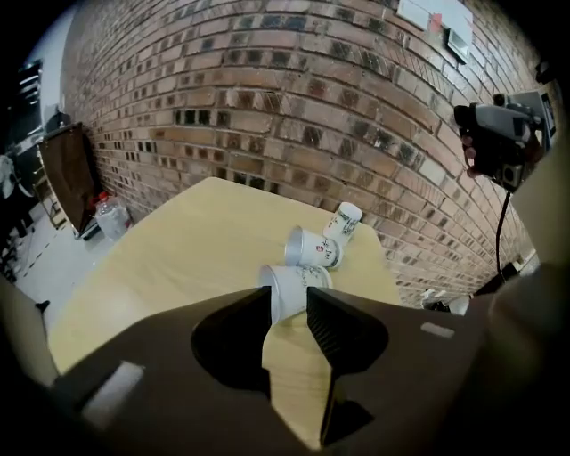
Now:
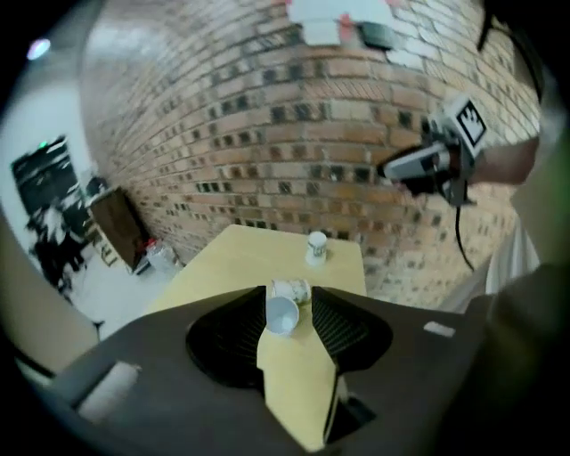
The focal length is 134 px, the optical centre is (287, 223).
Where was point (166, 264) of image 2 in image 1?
[117, 229]
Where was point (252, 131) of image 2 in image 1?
[295, 54]
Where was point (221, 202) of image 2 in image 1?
[205, 141]
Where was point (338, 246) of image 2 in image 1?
hidden
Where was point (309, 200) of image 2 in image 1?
[337, 163]
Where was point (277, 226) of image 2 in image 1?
[279, 189]
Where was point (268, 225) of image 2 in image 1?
[267, 186]
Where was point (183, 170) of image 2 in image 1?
[165, 92]
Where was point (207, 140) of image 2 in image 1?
[221, 52]
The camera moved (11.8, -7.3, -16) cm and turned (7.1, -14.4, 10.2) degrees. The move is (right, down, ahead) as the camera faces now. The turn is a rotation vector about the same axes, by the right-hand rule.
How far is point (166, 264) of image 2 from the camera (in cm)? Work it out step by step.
In image 1: (117, 229)
Lens distortion: too large to triangulate
Depth ≈ 104.6 cm
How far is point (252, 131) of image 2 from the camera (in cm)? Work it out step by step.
In image 1: (295, 54)
Lens distortion: too large to triangulate
Depth ≈ 39.2 cm
